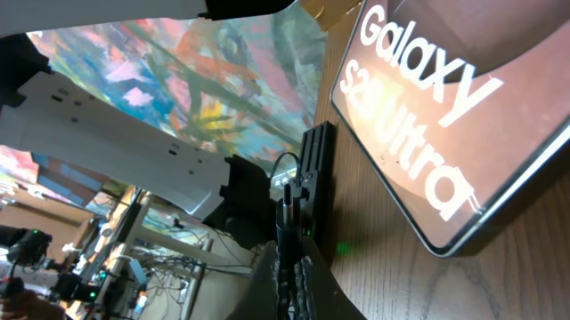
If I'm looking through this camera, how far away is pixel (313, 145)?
492mm
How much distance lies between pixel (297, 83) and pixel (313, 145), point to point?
503mm
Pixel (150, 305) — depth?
2767mm
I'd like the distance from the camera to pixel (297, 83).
943mm
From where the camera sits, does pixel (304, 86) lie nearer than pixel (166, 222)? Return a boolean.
True
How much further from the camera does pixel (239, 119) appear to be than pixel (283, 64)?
278mm
